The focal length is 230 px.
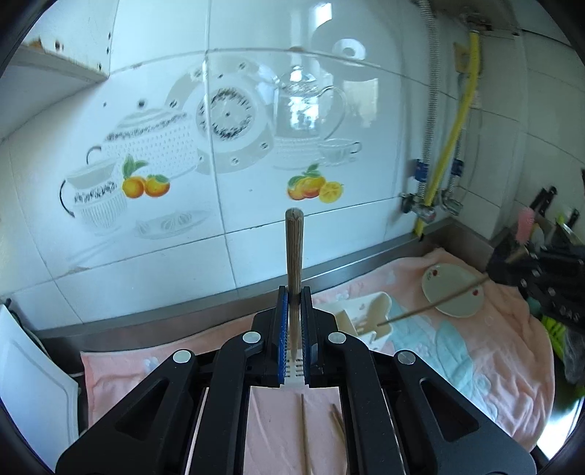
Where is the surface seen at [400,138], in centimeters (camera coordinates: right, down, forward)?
(20.1, -18.5, 36.4)

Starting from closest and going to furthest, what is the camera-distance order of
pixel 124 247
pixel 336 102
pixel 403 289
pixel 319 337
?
pixel 319 337, pixel 124 247, pixel 336 102, pixel 403 289

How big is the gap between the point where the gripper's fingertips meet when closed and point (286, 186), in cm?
21.7

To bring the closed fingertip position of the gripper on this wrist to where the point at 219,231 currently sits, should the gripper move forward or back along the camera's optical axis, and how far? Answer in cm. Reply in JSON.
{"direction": "forward", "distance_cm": 17.7}

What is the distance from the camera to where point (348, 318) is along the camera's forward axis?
303mm

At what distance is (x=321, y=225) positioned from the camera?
0.382 m

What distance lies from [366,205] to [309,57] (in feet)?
0.909

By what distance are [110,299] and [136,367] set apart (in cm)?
14.5

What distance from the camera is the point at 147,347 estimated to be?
1.020 feet

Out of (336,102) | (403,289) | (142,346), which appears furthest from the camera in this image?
(403,289)

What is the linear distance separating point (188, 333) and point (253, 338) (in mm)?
340

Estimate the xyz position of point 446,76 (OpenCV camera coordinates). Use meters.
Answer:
(0.352, -0.372, 0.330)

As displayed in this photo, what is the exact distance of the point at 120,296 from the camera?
27.7 centimetres

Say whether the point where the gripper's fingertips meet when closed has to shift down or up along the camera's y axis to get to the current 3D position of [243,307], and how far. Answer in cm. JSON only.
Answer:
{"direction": "down", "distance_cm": 8.6}

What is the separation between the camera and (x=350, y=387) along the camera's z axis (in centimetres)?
5.1

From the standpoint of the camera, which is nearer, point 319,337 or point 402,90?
point 319,337

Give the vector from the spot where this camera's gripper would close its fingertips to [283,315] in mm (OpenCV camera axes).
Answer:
(-5, 0, -37)

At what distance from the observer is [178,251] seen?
0.293m

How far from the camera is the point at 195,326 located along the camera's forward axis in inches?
13.23

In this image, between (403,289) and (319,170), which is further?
(403,289)

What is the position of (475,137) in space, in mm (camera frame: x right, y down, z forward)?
(508, -278, 432)

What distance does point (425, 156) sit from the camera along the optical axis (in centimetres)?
36.8

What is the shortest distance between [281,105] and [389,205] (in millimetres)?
297

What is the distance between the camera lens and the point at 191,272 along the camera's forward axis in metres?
0.317

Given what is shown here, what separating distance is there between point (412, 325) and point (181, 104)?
0.561 m

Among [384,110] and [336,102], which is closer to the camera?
[336,102]

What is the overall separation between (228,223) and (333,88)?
247 millimetres
